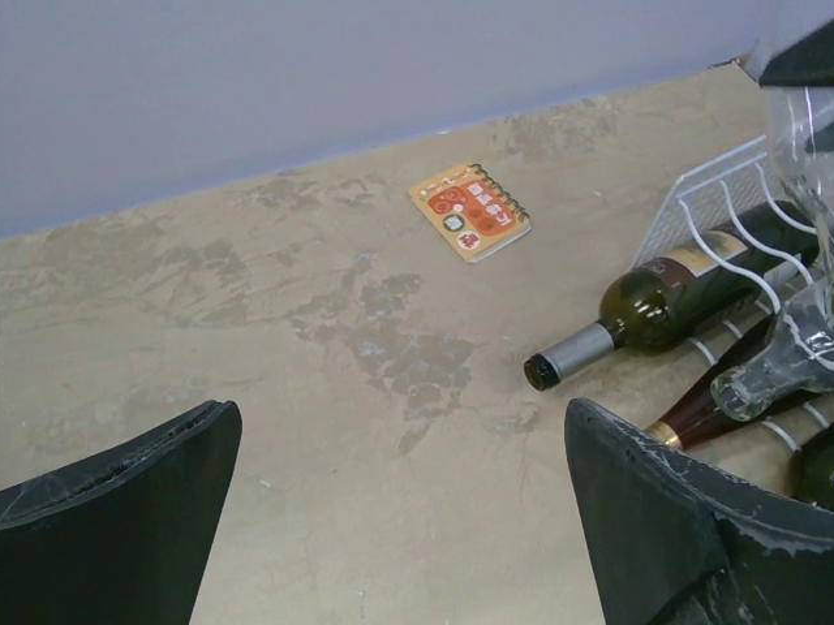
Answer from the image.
- If someone accidentally deleted half the image and the wine bottle @ (679, 292) survived, which half went, left or right?
A: left
B: right
- A
- Where would the rack @ (733, 182) land, bottom or top, once the image is given a quarter-turn clockwise?
A: top
B: bottom
- B
- To push the rack @ (733, 182) off the nearer of the photo's left and right edges, which side of it do I poke, right or left?
A: right
B: left
- B
